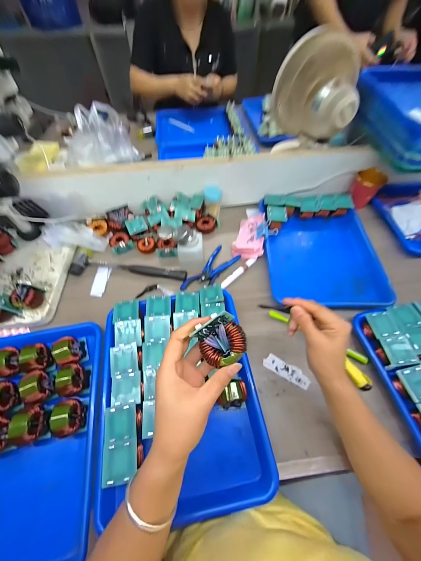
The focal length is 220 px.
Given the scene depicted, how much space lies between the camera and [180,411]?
0.199 metres

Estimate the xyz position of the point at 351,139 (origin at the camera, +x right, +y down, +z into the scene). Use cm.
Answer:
(43.6, -43.8, 67.7)

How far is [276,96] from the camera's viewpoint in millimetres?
572

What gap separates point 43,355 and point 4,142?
50.2 cm

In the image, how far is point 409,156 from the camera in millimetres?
457

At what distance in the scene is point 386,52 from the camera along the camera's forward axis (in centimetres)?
95.0

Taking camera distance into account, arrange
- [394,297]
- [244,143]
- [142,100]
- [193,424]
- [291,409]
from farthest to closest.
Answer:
[142,100], [244,143], [394,297], [291,409], [193,424]

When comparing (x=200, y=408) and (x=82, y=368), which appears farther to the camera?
(x=82, y=368)

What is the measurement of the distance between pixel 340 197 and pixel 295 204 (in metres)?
0.126

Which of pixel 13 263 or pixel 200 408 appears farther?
pixel 13 263

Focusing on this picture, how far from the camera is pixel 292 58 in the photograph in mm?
511

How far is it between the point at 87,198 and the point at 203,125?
641 mm

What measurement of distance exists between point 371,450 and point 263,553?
175 millimetres

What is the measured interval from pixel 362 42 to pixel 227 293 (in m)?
1.214

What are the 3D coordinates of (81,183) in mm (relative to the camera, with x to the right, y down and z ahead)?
(-309, -232, 523)

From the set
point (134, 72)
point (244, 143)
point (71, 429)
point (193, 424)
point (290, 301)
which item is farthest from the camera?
point (134, 72)

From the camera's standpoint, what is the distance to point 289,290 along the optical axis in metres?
0.561

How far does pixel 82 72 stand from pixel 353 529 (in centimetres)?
245.1

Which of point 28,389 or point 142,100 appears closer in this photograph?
point 28,389

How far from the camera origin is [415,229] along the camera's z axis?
54.7 cm

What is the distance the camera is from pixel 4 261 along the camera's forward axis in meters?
0.493

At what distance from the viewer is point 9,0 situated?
4.223 feet

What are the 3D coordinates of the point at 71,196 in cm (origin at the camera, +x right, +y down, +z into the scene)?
(-33.9, -20.6, 53.4)
